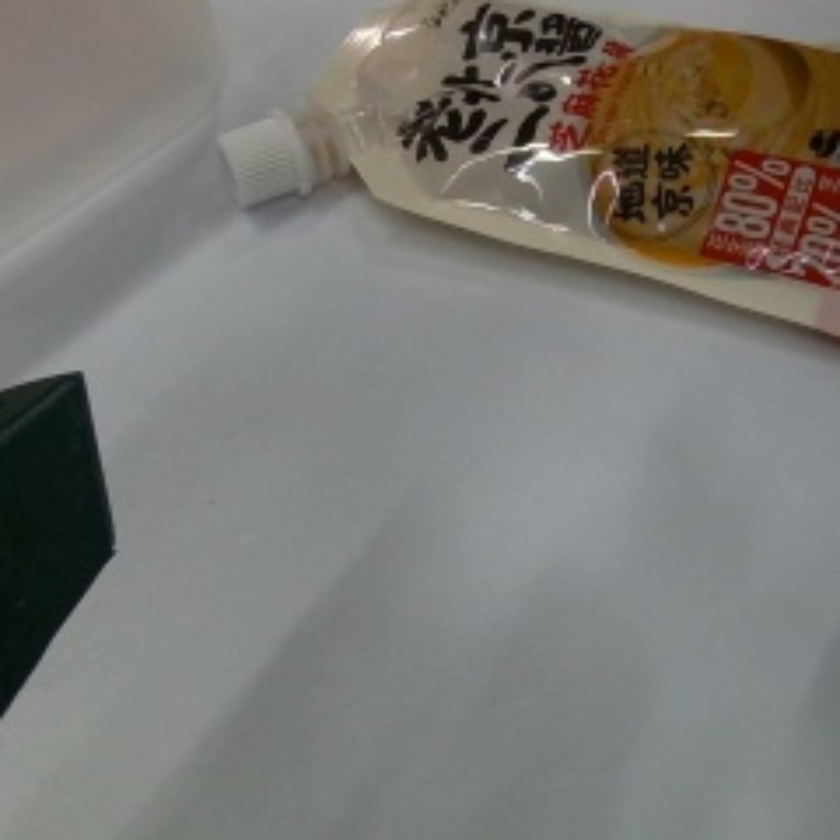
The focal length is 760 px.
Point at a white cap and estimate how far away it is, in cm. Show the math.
Position in the image: (264, 148)
Edge pixels: (232, 171), (306, 149)
Apparent size = sqrt((306 - 232)^2 + (171 - 149)^2) = 77 px
Real size: about 1.8 cm
Distance from the camera = focal length * real size / apparent size = 760 * 1.8 / 77 = 17.8 cm
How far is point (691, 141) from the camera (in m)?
0.16
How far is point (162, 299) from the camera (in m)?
0.17
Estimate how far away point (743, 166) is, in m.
0.15
